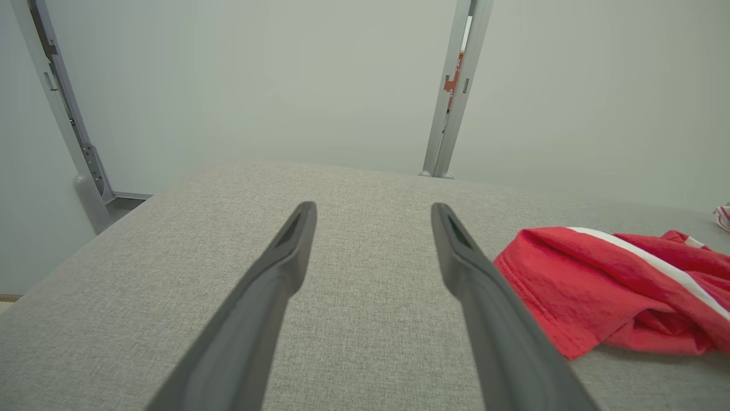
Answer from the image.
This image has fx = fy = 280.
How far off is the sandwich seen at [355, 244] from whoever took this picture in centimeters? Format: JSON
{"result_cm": null}
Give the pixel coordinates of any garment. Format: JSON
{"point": [604, 285]}
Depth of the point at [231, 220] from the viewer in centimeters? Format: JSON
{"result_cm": 31.9}
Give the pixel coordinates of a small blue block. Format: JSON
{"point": null}
